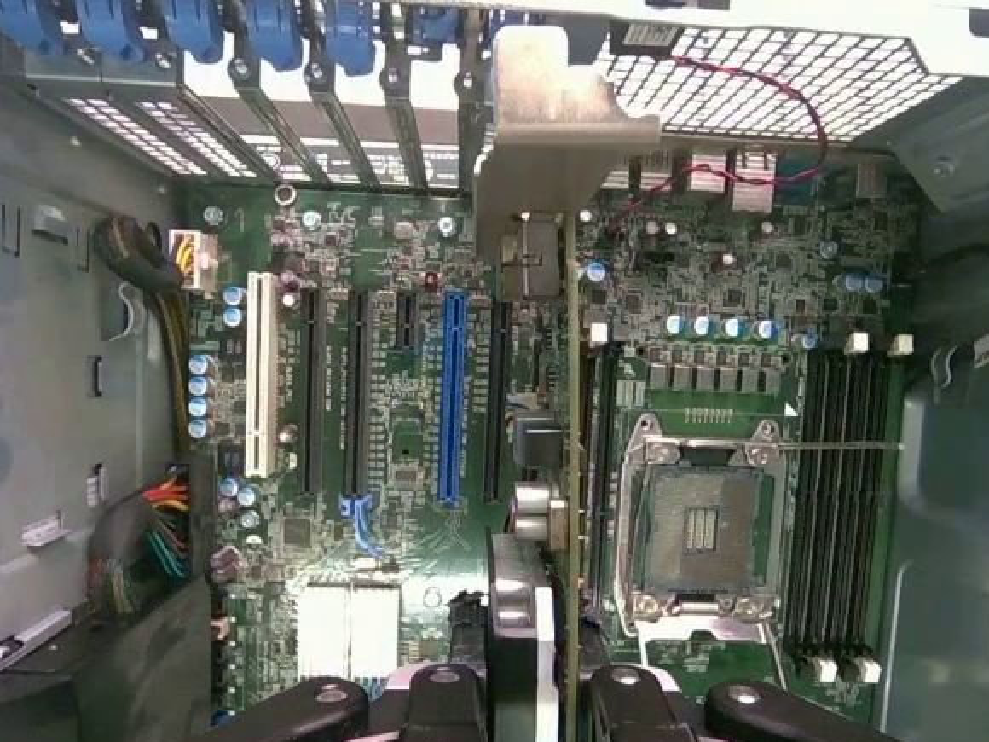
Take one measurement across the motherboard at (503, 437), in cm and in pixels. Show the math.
True span ~ 30.5 cm
Edge pixels: (194, 433), (881, 443)
Span in the image = sqrt((881 - 194)**2 + (443 - 433)**2) = 687 px
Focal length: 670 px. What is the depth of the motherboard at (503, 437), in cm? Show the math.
Depth = focal length * true span / span in the image = 670 * 30.5 / 687 = 29.7 cm
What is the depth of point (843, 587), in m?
0.308
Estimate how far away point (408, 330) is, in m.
0.292
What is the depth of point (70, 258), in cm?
21.5
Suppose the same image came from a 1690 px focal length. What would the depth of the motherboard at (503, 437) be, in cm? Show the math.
Depth = focal length * true span / span in the image = 1690 * 30.5 / 687 = 75.0 cm
